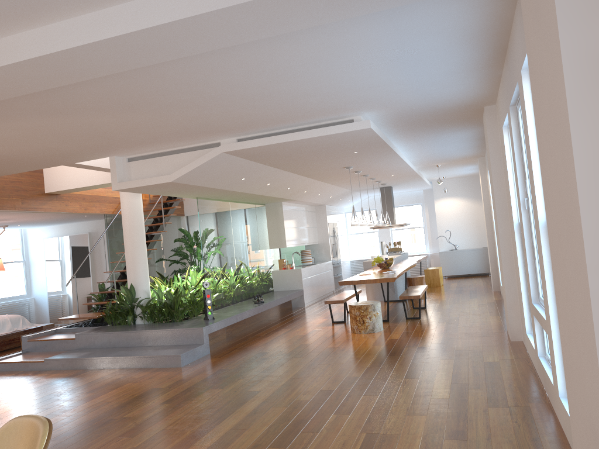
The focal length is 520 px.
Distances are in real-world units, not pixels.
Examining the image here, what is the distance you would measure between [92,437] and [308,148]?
3982mm

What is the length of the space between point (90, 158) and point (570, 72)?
6.29 meters

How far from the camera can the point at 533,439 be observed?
321 centimetres

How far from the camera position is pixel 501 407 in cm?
383

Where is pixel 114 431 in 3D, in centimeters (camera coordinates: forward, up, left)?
(415, -166, 148)

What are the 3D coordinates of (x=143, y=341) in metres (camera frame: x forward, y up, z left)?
(7.14, -1.61, 2.15)

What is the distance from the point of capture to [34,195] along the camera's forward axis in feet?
27.0

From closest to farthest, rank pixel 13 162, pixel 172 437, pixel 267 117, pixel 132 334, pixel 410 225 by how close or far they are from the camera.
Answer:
1. pixel 172 437
2. pixel 267 117
3. pixel 13 162
4. pixel 132 334
5. pixel 410 225

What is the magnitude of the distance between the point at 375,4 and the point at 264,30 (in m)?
0.66

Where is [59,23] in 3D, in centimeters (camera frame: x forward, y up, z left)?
(307, 119, 142)

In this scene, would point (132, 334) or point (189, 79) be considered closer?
point (189, 79)

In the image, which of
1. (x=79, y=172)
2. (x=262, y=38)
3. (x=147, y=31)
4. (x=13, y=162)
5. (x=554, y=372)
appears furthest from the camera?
(x=79, y=172)

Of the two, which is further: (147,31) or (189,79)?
(189,79)

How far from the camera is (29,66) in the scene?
3.26 m

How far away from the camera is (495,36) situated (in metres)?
3.78

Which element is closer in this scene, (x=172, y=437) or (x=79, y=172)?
(x=172, y=437)

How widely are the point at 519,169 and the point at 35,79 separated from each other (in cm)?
378

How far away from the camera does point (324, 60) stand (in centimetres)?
392

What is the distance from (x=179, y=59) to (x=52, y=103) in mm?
1402

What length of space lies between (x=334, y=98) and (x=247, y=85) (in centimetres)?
102

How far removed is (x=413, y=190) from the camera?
1481 cm

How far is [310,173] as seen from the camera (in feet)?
29.3

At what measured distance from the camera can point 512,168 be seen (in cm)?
532
